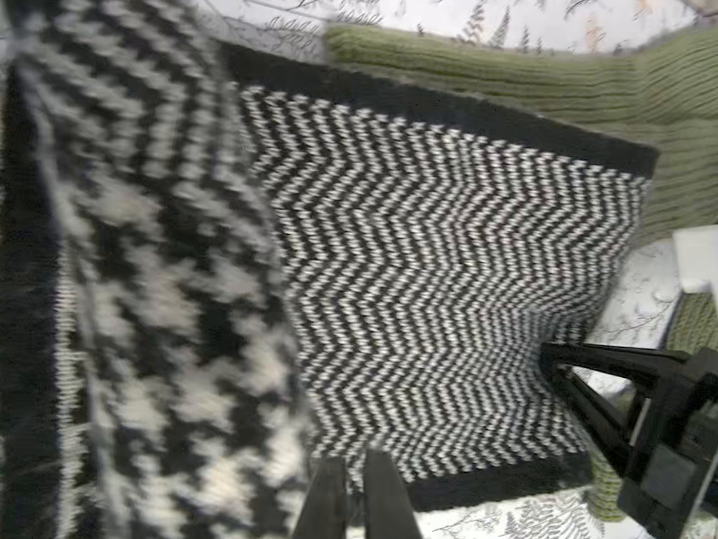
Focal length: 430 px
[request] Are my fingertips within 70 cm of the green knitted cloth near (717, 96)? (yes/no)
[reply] Yes.
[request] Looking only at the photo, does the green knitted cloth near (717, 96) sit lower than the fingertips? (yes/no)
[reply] No.
